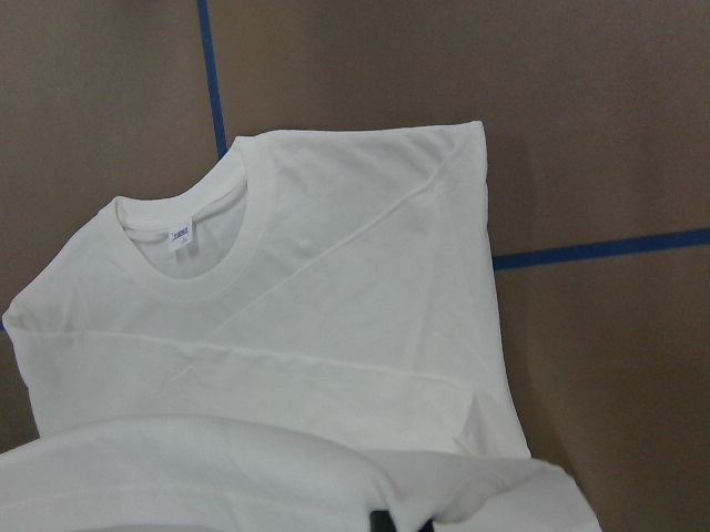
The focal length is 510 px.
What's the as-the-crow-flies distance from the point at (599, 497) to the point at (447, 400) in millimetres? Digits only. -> 115
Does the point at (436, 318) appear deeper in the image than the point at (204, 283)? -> No.
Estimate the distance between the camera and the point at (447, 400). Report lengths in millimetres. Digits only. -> 375
